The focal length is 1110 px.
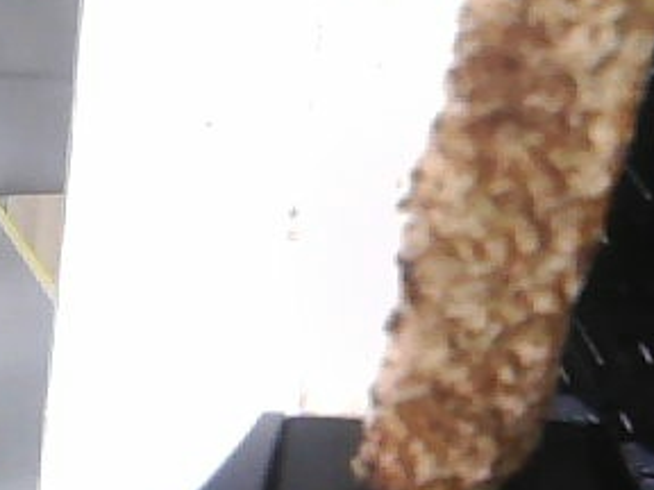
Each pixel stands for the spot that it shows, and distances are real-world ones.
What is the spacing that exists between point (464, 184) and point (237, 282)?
0.31 metres

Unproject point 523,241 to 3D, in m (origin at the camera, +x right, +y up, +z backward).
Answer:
(0.016, 0.000, -0.092)

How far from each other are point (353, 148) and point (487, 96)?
0.267 feet

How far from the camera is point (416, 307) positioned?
9.6cm

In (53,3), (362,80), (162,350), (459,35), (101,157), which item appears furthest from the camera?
(53,3)

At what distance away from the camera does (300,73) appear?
0.36 m

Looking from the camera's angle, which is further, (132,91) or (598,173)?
(132,91)

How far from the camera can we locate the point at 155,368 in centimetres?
47.1

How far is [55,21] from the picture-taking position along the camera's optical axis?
4.052ft

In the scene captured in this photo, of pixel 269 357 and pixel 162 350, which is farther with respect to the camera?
pixel 162 350

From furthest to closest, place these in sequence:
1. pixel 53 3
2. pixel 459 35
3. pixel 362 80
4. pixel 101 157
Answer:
pixel 53 3 > pixel 101 157 > pixel 362 80 > pixel 459 35

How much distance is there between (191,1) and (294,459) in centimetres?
34.6

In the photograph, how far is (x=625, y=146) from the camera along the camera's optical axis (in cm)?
9.1

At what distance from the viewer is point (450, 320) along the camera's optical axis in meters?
0.10

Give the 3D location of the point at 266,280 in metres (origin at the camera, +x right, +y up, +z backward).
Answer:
(-0.020, -0.012, -0.382)

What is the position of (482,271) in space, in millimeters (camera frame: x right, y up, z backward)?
(13, -2, -93)

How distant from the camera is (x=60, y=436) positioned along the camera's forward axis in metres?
0.58

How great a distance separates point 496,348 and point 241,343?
311 mm

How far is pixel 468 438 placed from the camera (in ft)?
0.32

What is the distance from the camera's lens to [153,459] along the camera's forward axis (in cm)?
47.6

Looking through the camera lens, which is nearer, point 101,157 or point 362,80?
point 362,80

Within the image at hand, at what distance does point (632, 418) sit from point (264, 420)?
0.07 metres

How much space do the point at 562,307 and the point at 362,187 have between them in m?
0.07
